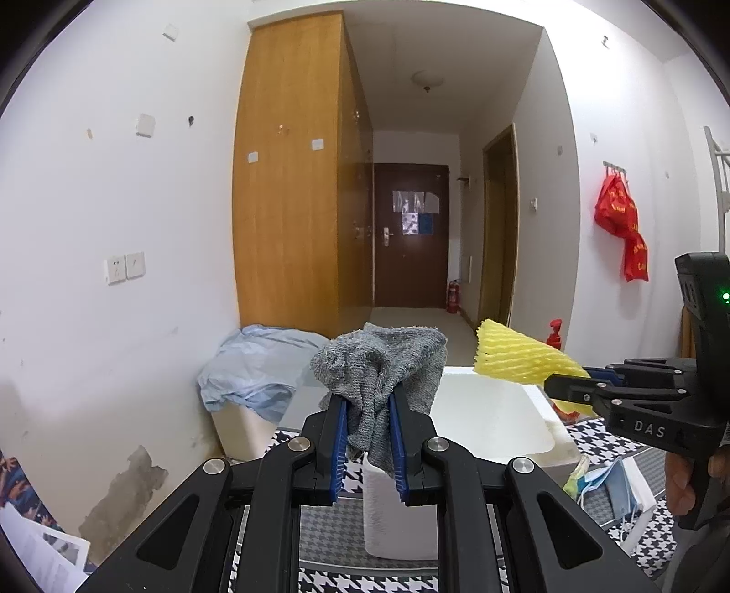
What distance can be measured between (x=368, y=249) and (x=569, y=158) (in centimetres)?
244.4

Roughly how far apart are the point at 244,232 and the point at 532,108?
206.7cm

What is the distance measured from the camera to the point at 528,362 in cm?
17.8

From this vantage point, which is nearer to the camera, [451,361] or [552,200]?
[552,200]

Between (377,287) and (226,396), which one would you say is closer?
(226,396)

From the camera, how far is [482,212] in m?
2.653

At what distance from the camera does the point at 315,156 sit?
1.229 meters

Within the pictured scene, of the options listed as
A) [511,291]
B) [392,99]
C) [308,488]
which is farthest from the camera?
[392,99]

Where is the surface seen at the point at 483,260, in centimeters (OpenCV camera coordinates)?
(121.5, -59.1, 271.8)

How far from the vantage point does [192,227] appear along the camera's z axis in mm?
1027

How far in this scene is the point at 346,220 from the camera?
164.1cm

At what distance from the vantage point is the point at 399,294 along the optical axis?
3968mm

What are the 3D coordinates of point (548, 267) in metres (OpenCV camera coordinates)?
(1.135, -0.316, 1.484)

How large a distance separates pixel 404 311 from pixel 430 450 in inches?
147.88

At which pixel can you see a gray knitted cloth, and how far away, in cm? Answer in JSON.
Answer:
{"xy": [382, 365], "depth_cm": 11.4}

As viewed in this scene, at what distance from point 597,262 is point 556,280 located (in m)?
0.305

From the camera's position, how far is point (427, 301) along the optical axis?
3.964 metres

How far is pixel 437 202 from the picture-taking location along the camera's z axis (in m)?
3.557
